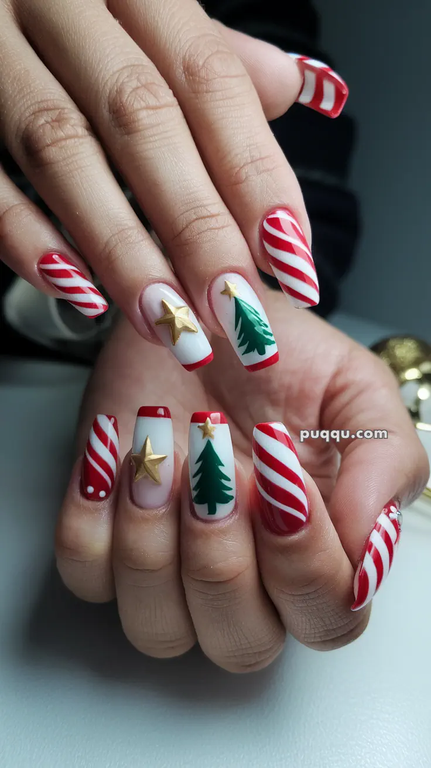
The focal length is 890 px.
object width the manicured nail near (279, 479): 0.9 centimeters
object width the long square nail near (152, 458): 0.8 centimeters
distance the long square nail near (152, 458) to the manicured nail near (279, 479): 2.4 centimeters
